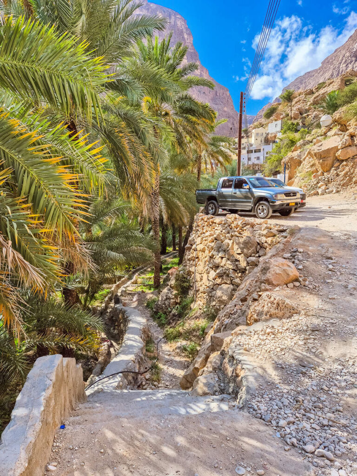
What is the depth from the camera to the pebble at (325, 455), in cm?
277.3
